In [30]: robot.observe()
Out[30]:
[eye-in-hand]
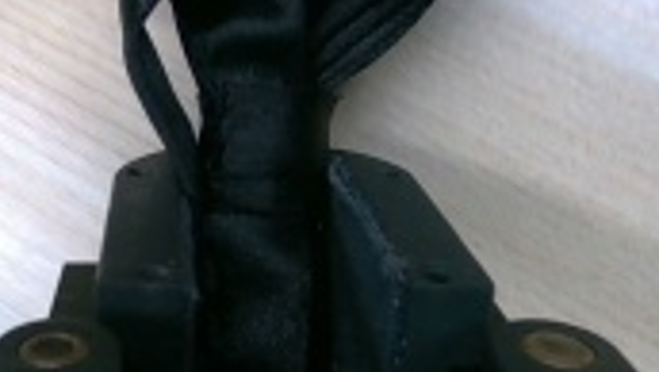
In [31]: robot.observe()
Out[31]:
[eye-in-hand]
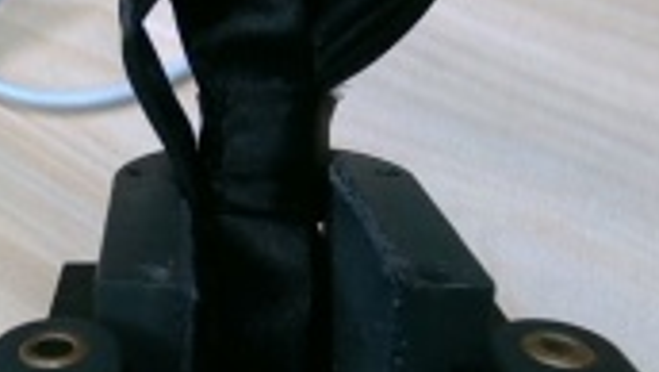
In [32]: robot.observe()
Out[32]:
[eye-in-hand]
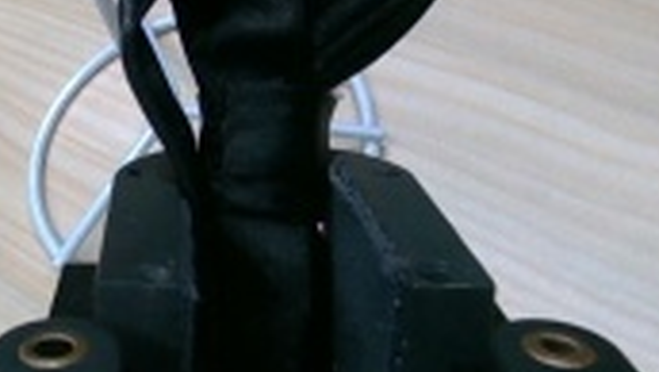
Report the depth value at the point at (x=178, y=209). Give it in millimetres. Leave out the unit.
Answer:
89
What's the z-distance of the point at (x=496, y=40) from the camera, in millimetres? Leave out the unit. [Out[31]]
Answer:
255
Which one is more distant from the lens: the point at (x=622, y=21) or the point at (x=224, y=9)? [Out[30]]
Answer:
point at (x=622, y=21)
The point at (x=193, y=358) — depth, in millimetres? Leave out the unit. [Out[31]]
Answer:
75
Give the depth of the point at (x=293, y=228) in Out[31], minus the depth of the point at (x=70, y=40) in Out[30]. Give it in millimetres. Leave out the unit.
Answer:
-37
